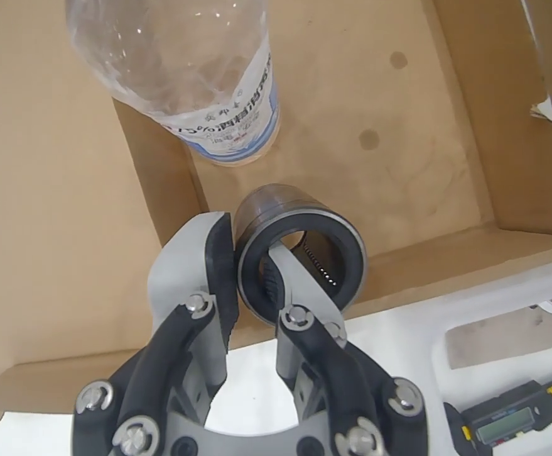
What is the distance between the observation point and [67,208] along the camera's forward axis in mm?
183

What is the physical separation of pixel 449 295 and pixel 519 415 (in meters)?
0.102

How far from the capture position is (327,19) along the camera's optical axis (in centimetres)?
21.8

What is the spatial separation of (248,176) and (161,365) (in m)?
0.170

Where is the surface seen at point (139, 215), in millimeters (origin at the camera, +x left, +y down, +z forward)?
(78, -7, 167)

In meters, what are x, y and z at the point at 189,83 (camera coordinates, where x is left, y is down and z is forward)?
(0.028, -0.046, 0.095)

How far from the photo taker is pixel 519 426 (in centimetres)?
21.8

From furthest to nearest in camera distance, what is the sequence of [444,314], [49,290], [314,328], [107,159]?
[444,314] → [49,290] → [107,159] → [314,328]

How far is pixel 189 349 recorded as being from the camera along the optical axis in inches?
3.22

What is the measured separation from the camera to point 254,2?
0.089 metres

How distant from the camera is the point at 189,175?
0.224 m

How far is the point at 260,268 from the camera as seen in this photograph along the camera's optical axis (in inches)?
5.07

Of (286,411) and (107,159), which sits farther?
(286,411)

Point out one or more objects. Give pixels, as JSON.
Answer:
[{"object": "clear plastic bottle", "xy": [178, 38]}, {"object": "black cylindrical bearing", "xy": [284, 200]}]

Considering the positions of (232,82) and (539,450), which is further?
(539,450)

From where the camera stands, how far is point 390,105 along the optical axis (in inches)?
8.68

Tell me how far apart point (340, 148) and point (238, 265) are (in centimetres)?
13.7

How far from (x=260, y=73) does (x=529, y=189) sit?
17.4 cm
